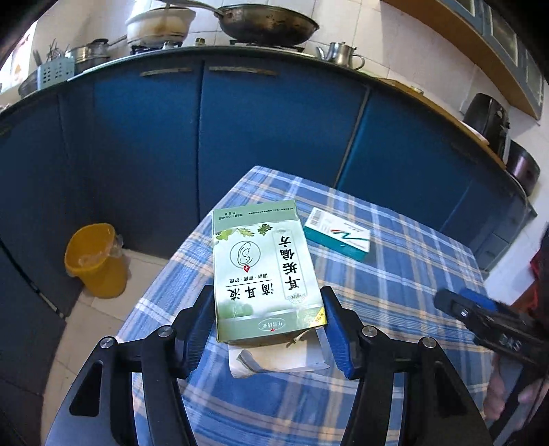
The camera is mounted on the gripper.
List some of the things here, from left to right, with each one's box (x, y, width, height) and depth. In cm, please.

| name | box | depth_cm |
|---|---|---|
| yellow trash bin | [65, 223, 62, 75] | 51.5 |
| blue kitchen cabinet | [75, 56, 127, 202] | 53.1 |
| blue kitchen cabinet | [198, 56, 169, 161] | 43.8 |
| white teal box | [304, 207, 67, 54] | 26.1 |
| blue kitchen cabinet | [336, 89, 138, 141] | 46.0 |

